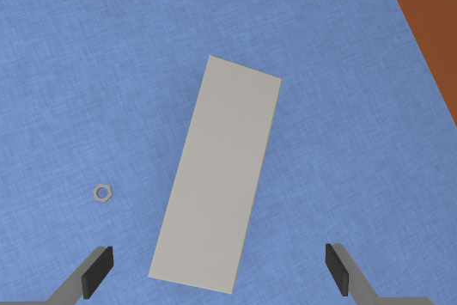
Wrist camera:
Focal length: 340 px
How long is a straight line from the fingertips to the block @ (216, 178) in mm?
approx. 107 mm
What forward distance along the gripper's axis separates the fingertips from the nut @ (98, 188) in mm?
approx. 109 mm
gripper to the nut @ (98, 188): go left or go right?
left
what depth is the spot at (128, 231) at
Use mm.
approx. 268 mm
Forward gap along the approach axis between gripper tips and the spot at (159, 249) in mm?
approx. 83 mm
